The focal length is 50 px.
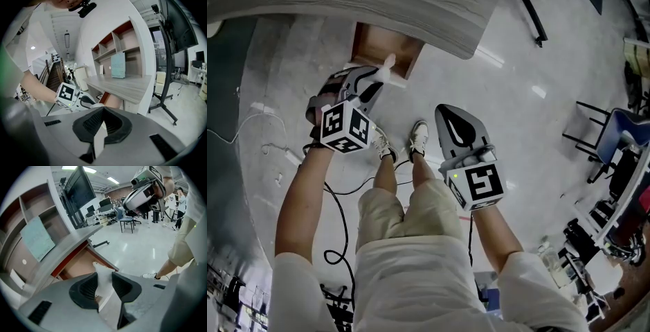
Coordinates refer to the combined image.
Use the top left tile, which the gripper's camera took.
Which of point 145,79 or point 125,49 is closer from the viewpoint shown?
point 145,79

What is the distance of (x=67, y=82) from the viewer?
337.0cm

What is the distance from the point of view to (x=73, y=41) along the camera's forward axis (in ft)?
6.896

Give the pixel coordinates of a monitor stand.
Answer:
[165, 97]

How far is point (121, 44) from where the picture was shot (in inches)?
20.16

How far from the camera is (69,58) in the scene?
353.6 centimetres

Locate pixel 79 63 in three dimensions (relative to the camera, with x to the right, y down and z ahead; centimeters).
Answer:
(-161.0, -121.0, 285.5)

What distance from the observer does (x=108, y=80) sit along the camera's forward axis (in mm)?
492

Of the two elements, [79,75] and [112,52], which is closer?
[112,52]

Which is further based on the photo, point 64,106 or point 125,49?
point 125,49

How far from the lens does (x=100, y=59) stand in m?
0.960

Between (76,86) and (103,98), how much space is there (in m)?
2.373

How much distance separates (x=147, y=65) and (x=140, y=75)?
139mm

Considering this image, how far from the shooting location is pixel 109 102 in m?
0.401

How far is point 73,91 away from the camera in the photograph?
18.3cm

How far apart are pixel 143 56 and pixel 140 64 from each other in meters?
0.128

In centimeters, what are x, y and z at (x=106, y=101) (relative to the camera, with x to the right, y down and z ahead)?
(2.4, 17.1, 42.2)

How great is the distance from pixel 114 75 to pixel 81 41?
87.84 inches
